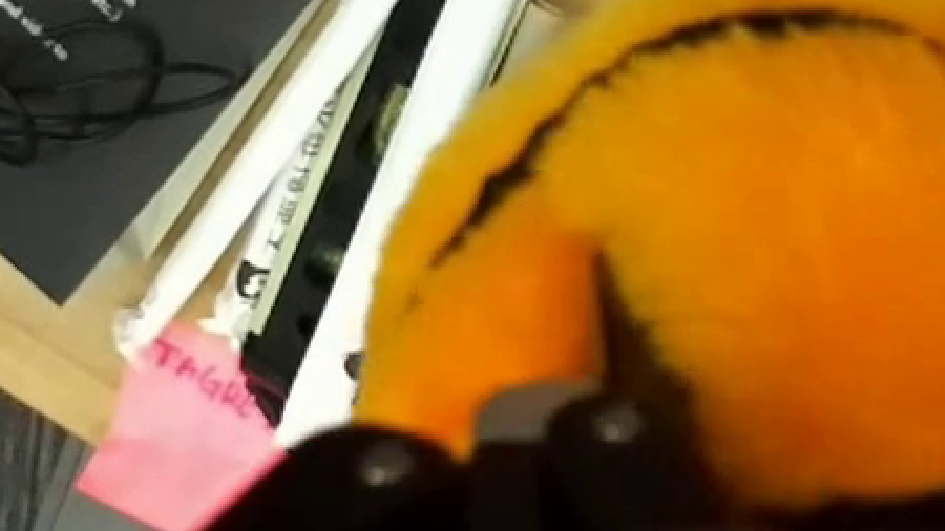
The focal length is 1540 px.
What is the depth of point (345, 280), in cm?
50.3
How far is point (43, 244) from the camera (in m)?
0.506
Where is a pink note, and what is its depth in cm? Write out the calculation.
Position in the image: (183, 452)
Edge pixels: (148, 526), (232, 352)
Size in pixels = sqrt((232 - 148)^2 + (526 - 352)^2) = 193 px
Real size ≈ 7.5 cm
Distance from the camera = focal length * real size / size in pixels = 1540 * 7.5 / 193 = 59.8 cm
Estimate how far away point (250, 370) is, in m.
0.555
